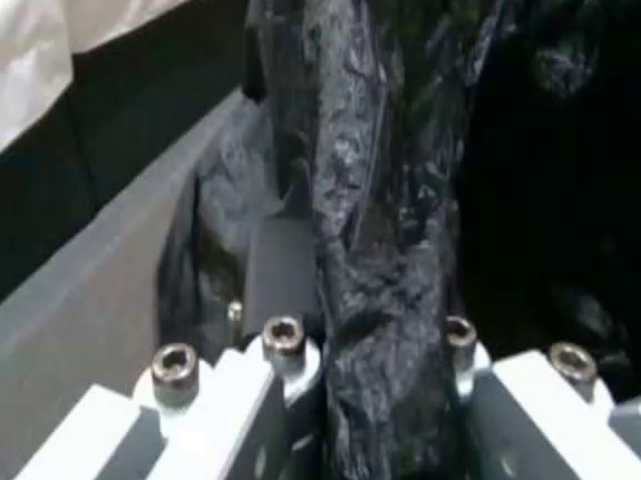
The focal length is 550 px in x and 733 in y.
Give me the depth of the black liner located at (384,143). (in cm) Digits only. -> 10.1
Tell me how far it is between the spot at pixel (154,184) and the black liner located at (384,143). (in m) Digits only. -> 0.529
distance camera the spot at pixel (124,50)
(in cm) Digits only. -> 54.5
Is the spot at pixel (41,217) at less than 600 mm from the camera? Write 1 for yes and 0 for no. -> 1
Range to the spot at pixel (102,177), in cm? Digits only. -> 53.3
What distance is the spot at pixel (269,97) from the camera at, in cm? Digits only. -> 13.2
